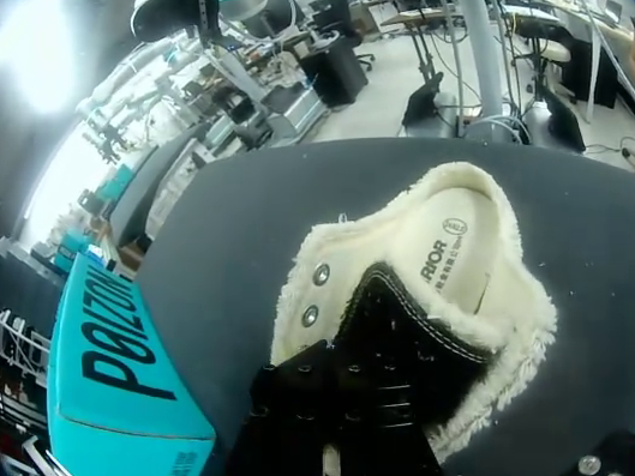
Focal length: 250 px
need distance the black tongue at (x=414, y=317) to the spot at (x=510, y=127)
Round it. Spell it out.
one hundred centimetres
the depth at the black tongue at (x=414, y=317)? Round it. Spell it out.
ten centimetres
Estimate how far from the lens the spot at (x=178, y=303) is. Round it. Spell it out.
thirty-one centimetres
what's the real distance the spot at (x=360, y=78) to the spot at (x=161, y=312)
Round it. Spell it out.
two hundred thirty-one centimetres
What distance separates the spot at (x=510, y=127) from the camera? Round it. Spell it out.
sixty-eight centimetres
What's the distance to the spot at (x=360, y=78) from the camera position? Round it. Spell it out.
one hundred ninety-three centimetres
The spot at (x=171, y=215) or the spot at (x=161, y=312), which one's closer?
the spot at (x=161, y=312)
